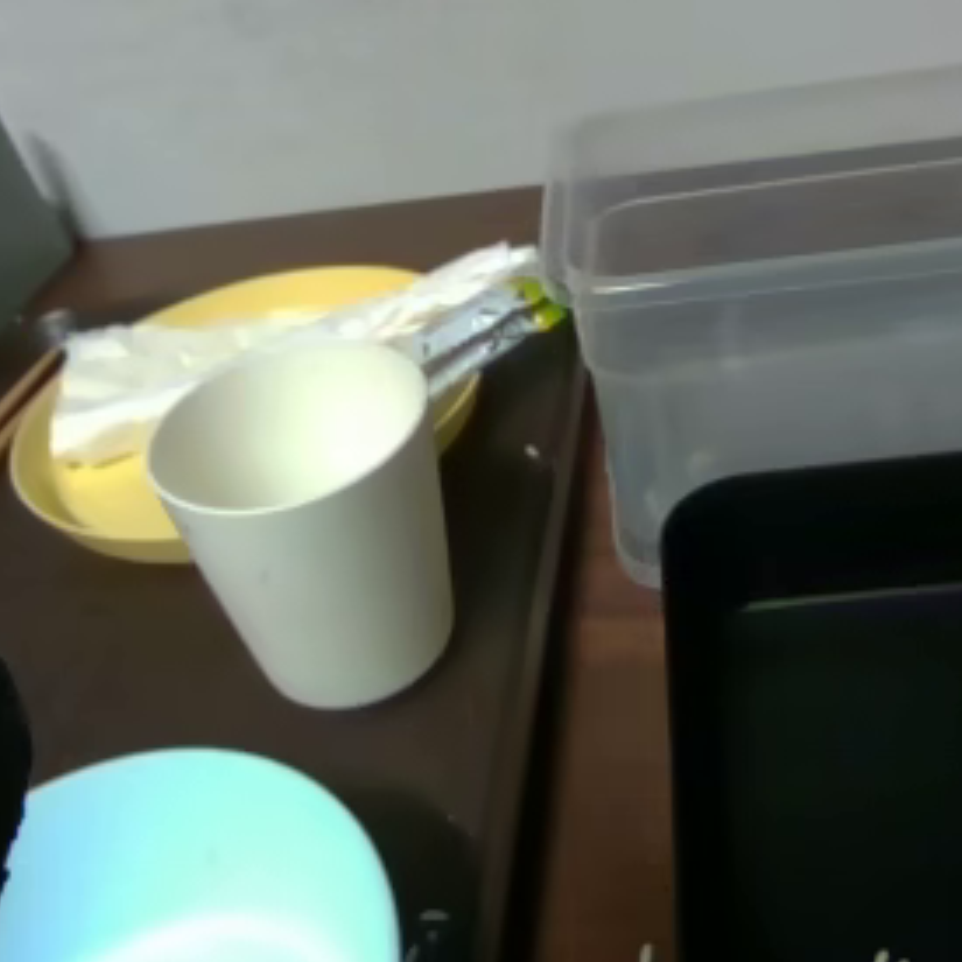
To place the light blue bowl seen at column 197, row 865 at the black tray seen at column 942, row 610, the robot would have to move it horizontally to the right in the image.
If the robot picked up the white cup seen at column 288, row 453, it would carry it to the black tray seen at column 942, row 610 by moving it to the right in the frame.
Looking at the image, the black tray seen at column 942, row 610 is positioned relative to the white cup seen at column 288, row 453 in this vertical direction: down.
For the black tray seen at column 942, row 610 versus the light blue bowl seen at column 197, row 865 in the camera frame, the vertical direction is up.
